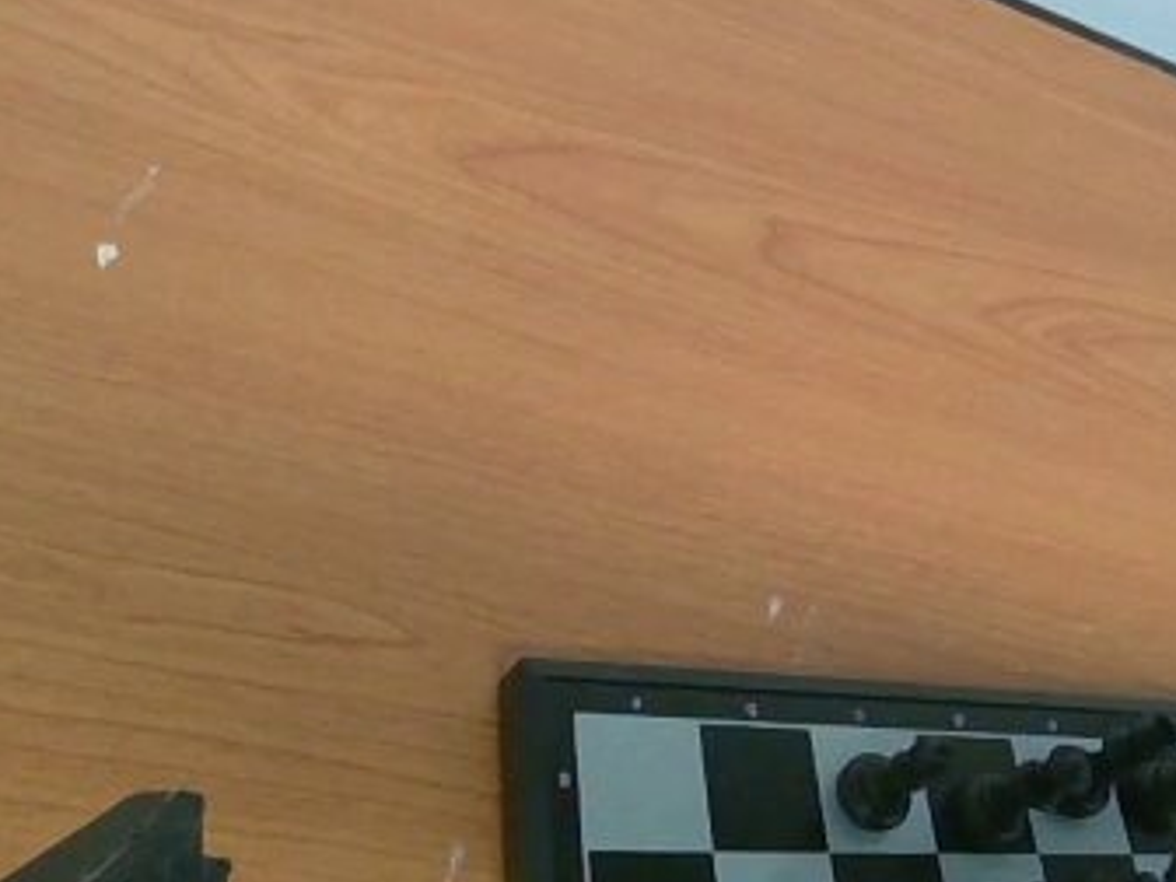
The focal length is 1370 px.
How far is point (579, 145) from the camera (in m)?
0.461
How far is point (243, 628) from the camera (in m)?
0.323
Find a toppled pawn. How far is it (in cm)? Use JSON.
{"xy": [1170, 782], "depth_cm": 38.2}
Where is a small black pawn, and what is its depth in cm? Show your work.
Position in the image: (876, 785)
Endpoints: (840, 803), (944, 771)
Apparent size = sqrt((944 - 840)^2 + (803 - 771)^2) = 109 px
True size ≈ 2.8 cm
Distance from the camera = focal length * true size / apparent size = 1370 * 2.8 / 109 = 35.2 cm
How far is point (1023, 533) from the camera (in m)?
0.446
